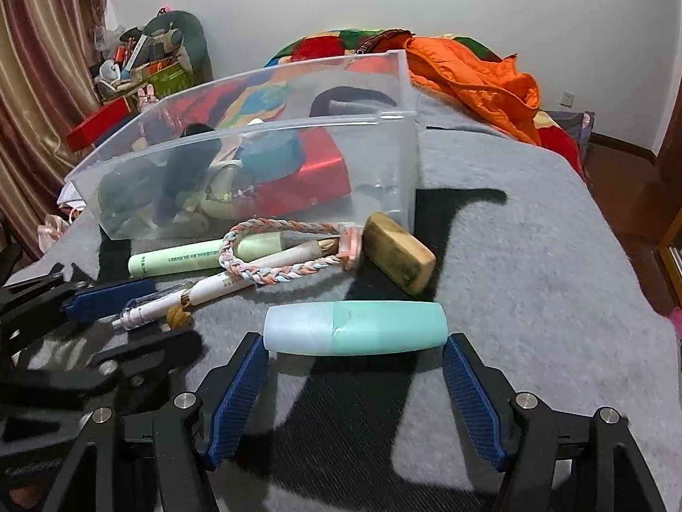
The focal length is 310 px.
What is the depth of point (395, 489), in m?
0.086
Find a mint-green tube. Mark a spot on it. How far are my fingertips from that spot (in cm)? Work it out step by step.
Where the fingertips would meet: pixel (355, 346), depth ≈ 12.9 cm
Mint-green tube: pixel (348, 327), depth ≈ 11.1 cm
Ahead = object depth - fingertip depth = 11.1 - 12.9 = -1.8 cm
Right of the fingertips ≈ -0.3 cm
Down from the fingertips ≈ -1.2 cm
Total distance = √(ahead² + right² + down²) = √((-1.8)² + (-0.3)² + (-1.2)²) = 2.2 cm
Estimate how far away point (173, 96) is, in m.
0.255
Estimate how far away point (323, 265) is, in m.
0.142
